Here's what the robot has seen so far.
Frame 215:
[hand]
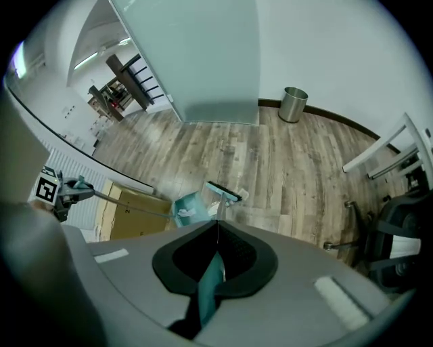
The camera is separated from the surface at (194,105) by 36 inches.
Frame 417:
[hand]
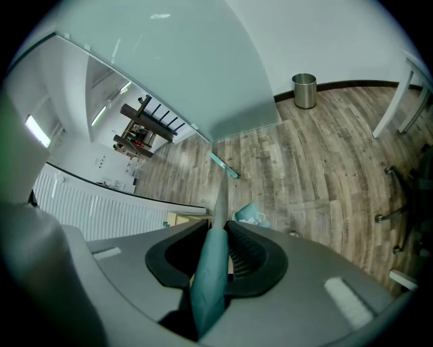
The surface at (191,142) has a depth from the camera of 67 inches.
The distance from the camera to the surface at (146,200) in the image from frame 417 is 23 inches.
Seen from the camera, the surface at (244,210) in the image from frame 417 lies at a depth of 32 inches.
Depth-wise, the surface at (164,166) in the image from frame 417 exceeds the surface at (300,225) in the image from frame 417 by 60 inches.
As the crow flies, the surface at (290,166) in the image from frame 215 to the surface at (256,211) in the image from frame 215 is 18 inches.
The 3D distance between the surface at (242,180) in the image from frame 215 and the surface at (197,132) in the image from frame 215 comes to 28 inches.
